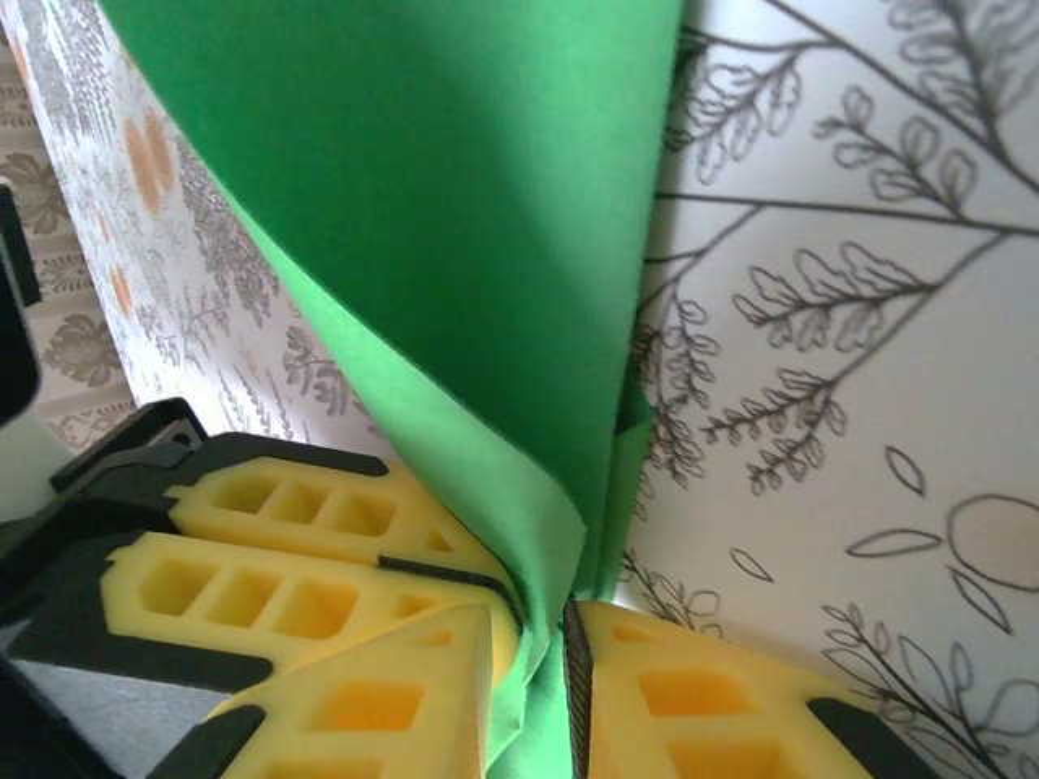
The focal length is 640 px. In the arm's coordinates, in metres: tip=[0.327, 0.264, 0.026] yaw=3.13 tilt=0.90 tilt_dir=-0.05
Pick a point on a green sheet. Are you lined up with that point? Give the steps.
Green sheet: at (439, 163)
Going straight down, the gripper lands at: (556, 615)
Error right in the image ≈ -0.024 m
Error up in the image ≈ 0.064 m
Image right, in the arm's axes = (cos(yaw), sin(yaw)) = (cos(3.13), sin(3.13)) = (-1.000, 0.012)
Image up, in the arm's axes = (-sin(yaw), cos(yaw)) = (-0.012, -1.000)
Move = error right × image right + error up × image up = -0.024 × (-1.000, 0.012) + 0.064 × (-0.012, -1.000) = (0.023, -0.064) m
Goal = tip + move = (0.327, 0.264) + (0.023, -0.064) = (0.350, 0.200) m
Distance to move = √(0.023² + (-0.064)²) = 0.068 m
Lined up (within 0.02 m)? 0.068 ≥ 0.02, so no
